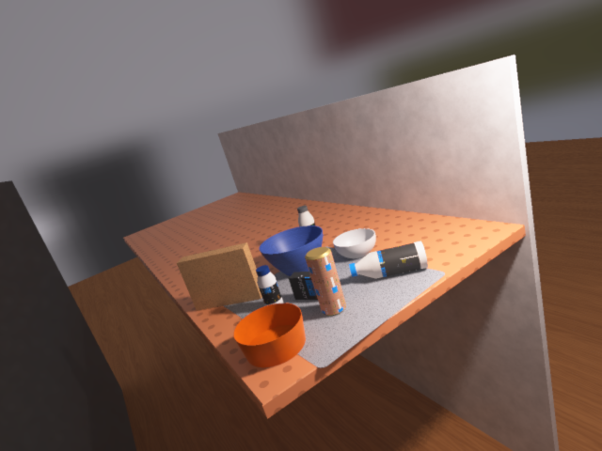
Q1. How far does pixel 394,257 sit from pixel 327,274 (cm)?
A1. 17.6

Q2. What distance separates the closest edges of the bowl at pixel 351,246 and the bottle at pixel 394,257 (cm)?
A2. 7.3

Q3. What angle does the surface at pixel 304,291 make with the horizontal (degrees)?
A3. 90

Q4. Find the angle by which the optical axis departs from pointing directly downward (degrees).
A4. 73

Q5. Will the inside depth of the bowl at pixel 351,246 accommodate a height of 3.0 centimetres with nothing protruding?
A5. yes

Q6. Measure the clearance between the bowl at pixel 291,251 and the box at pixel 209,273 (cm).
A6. 3.9

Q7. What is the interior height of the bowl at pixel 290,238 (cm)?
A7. 8.6

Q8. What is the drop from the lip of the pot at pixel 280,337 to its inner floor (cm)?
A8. 4.8

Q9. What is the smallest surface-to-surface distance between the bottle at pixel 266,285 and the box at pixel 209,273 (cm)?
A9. 3.8

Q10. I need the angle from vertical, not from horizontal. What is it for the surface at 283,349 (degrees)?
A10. 8

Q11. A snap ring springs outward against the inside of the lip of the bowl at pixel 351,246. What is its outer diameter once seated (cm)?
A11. 10.9

